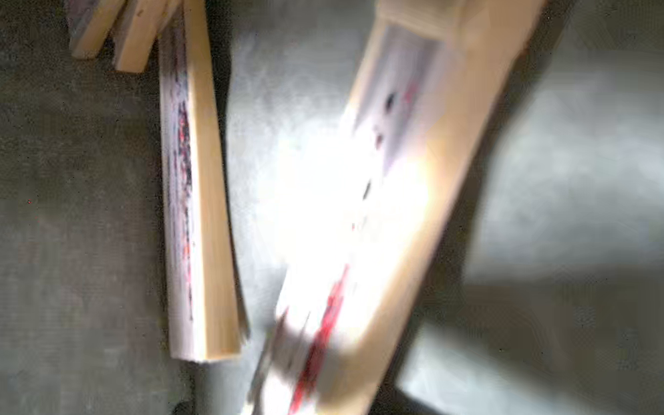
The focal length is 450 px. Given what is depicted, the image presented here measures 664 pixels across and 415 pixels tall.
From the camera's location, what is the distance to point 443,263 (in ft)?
0.264

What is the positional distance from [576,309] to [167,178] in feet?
0.423

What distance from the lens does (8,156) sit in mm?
138

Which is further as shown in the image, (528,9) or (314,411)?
(314,411)

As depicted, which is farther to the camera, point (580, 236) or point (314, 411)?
point (314, 411)

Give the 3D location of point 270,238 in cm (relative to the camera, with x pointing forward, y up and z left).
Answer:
(12.2, -0.7, 1.7)

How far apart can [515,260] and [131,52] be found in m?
0.150

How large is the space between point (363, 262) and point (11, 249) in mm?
116

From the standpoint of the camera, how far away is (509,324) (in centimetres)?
7.2

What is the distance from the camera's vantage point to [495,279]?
0.073 meters

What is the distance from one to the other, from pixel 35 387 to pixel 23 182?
0.061 meters

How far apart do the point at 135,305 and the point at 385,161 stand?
116 millimetres

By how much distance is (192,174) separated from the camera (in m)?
0.136

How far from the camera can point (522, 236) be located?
69 mm

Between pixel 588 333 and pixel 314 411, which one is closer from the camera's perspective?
pixel 588 333

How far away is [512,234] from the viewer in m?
0.070

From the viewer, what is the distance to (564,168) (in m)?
0.063

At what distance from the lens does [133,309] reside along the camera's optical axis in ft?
0.504

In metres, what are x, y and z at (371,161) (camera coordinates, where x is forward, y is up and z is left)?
(0.082, 0.008, -0.007)

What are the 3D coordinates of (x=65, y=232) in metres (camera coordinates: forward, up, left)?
(0.144, -0.008, 0.091)
